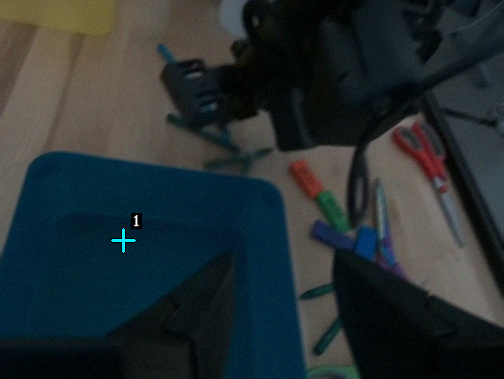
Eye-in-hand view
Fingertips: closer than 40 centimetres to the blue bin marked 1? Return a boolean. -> True
